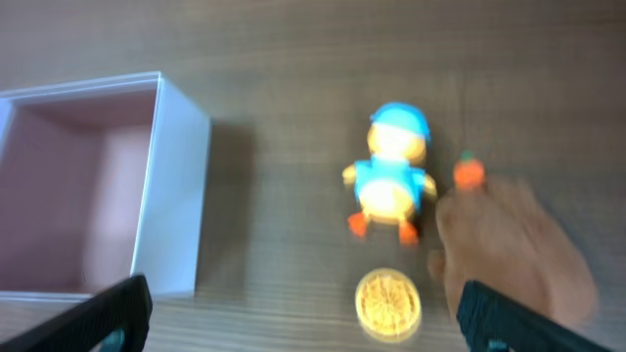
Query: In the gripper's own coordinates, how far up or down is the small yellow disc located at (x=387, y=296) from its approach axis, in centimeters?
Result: 12.5 cm down
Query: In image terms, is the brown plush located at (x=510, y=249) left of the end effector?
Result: nope
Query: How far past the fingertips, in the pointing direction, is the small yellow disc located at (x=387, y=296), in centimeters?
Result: 12.1 cm
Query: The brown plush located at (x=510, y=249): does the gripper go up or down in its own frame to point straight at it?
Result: down
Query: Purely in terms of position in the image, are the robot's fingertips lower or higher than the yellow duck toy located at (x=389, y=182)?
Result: lower
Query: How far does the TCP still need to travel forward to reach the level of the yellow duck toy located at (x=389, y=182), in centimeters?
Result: 16.1 cm
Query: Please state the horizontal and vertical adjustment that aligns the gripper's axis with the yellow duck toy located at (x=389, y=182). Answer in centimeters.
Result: 6.4 cm right / 4.2 cm down
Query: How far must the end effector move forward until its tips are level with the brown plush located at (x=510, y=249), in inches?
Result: 3.6 in
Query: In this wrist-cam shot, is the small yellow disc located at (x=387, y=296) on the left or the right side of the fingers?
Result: right
